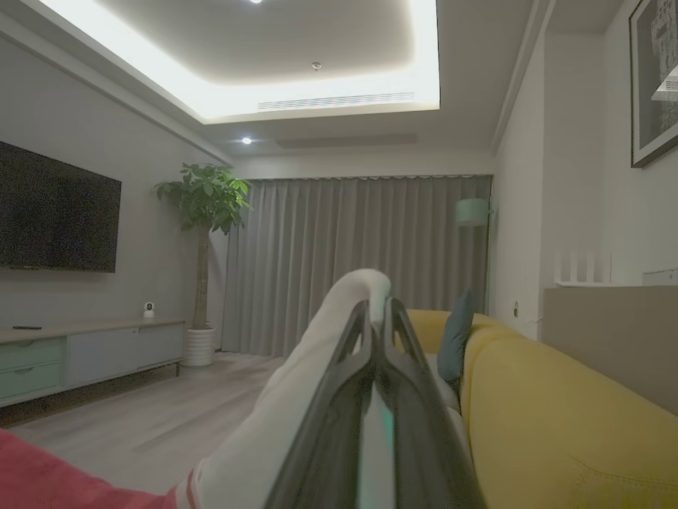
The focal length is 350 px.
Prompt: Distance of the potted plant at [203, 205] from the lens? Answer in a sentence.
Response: Looking through the camera, the potted plant at [203, 205] is about 3.52 m away.

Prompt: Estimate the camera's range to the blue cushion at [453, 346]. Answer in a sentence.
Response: Measured from the camera, the blue cushion at [453, 346] is 1.70 m away.

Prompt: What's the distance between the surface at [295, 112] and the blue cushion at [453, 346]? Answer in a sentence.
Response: The surface at [295, 112] and the blue cushion at [453, 346] are 2.68 m apart.

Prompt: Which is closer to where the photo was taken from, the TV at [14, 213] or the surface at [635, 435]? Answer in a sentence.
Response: Depth-wise, of the TV at [14, 213] and the surface at [635, 435], the nearer is the surface at [635, 435].

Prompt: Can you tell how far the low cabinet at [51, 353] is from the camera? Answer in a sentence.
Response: The image puts the low cabinet at [51, 353] at a depth of 2.14 m.

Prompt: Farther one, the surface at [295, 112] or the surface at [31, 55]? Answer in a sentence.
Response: Out of the surface at [295, 112] and the surface at [31, 55], the one further from the camera is the surface at [295, 112].

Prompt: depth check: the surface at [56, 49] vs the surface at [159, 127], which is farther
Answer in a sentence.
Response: Out of the surface at [56, 49] and the surface at [159, 127], the one further from the camera is the surface at [159, 127].

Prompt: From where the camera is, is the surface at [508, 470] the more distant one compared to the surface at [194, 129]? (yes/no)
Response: No.

